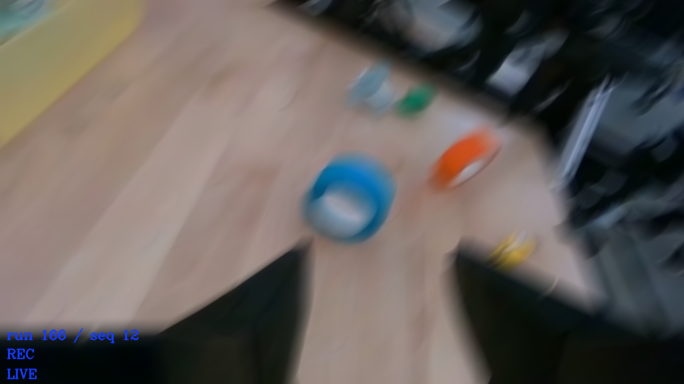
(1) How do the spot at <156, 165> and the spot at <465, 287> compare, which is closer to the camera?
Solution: spot at <465, 287>
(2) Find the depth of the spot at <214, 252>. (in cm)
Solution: 23.9
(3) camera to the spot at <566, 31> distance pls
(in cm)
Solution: 26.9
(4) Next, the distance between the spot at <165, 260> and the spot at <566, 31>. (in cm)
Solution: 34.1
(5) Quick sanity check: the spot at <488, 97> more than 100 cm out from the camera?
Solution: nope
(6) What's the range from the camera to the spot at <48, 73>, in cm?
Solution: 23.5
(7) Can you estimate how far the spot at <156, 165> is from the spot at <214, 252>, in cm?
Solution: 8.3
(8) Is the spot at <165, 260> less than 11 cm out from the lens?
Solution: nope
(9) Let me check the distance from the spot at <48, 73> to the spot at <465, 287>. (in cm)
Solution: 29.6
